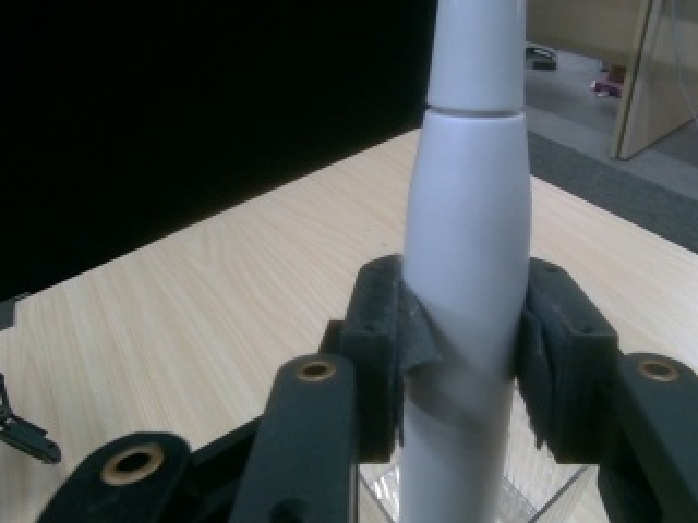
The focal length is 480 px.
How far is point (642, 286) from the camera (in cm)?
41.8
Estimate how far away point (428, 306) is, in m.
0.09
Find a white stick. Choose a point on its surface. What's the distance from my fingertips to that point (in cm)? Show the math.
Where the fingertips would meet: at (451, 288), depth ≈ 11.2 cm
White stick: at (467, 234), depth ≈ 8.2 cm
Forward = object depth - fingertip depth = 8.2 - 11.2 = -3.0 cm
Right of the fingertips ≈ 0.1 cm
Down from the fingertips ≈ -1.1 cm
Distance = sqrt(forward^2 + right^2 + down^2) = sqrt((-3.0)^2 + 0.1^2 + (-1.1)^2) = 3.2 cm
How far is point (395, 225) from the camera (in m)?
0.52
